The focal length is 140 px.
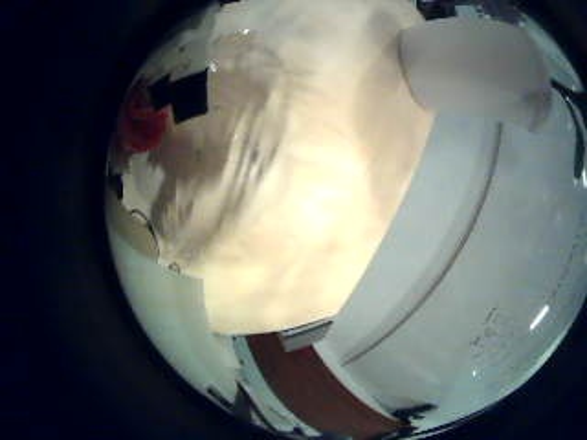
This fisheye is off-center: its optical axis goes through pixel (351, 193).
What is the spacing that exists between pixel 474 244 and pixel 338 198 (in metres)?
0.644

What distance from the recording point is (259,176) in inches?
4.31

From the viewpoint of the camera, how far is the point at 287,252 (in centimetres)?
15.4

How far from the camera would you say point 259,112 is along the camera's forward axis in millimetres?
90

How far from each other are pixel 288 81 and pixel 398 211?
0.737 metres

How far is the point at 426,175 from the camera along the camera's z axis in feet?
2.156

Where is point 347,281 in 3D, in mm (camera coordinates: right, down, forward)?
(-10, 194, 272)

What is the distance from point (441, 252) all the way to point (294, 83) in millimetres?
747

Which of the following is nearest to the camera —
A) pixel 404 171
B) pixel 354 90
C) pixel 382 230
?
pixel 354 90

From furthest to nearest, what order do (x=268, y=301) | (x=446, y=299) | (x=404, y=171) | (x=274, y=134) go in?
(x=446, y=299) > (x=404, y=171) > (x=268, y=301) > (x=274, y=134)

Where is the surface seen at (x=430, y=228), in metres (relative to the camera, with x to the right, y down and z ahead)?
(0.380, 0.168, 0.603)

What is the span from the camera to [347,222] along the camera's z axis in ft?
0.662

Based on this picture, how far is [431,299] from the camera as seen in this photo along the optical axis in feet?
1.640

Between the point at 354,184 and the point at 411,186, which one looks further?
the point at 411,186

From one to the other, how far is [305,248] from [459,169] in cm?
71.3

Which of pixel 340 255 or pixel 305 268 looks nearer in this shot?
pixel 305 268

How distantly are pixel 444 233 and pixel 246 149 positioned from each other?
0.727 meters

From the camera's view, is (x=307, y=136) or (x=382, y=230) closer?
(x=307, y=136)

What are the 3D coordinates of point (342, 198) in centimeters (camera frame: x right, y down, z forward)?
(-1.3, 0.7, 17.9)

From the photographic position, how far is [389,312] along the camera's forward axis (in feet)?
2.054

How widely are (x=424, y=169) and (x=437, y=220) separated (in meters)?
0.271

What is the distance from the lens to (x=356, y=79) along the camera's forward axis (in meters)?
0.128

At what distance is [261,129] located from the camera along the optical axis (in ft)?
0.317
